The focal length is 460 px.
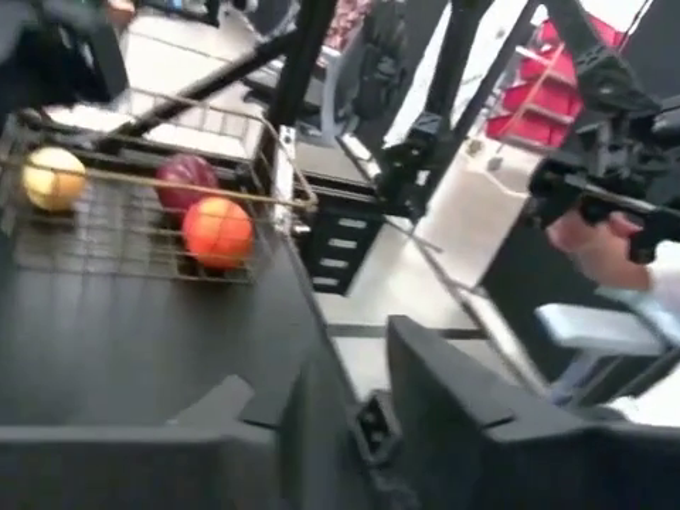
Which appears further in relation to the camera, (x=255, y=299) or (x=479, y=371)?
(x=255, y=299)

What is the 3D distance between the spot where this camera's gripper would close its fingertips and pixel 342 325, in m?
1.919

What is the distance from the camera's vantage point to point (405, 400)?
0.092 metres

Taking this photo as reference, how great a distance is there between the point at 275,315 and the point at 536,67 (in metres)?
4.459

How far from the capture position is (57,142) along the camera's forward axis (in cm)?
55.5

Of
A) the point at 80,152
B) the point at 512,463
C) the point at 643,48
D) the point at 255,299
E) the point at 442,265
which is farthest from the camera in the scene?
the point at 442,265

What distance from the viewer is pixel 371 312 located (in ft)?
7.138

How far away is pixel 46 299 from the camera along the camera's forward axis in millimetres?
384

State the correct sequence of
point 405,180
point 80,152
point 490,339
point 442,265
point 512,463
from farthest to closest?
point 442,265 > point 490,339 > point 405,180 > point 80,152 > point 512,463

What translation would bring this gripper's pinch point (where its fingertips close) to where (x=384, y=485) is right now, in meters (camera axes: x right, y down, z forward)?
(0.032, 0.165, 0.259)

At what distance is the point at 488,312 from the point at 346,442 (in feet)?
7.752

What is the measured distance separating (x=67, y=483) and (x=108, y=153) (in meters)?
0.636

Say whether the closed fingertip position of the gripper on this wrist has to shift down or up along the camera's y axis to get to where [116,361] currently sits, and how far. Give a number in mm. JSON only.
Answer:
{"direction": "down", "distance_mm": 68}

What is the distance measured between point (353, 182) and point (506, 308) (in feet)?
6.511

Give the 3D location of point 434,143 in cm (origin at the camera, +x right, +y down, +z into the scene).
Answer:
(15.6, -18.5, 77.5)

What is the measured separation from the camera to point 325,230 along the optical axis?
0.779 meters

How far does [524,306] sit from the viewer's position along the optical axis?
2440 mm

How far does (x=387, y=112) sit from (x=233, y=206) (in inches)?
80.49

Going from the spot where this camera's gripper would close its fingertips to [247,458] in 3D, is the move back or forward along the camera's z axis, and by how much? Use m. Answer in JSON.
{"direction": "back", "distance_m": 0.067}

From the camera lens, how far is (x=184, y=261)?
497mm

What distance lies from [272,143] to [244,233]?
8.68 inches

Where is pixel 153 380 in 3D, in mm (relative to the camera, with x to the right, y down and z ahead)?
(-152, 102, 365)

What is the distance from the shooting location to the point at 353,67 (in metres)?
2.285

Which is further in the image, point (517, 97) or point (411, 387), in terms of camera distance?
point (517, 97)

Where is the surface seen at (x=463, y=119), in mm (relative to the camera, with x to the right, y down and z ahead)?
(707, -775, 2674)

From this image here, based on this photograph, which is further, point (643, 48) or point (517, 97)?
point (517, 97)

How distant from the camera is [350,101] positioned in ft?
7.824
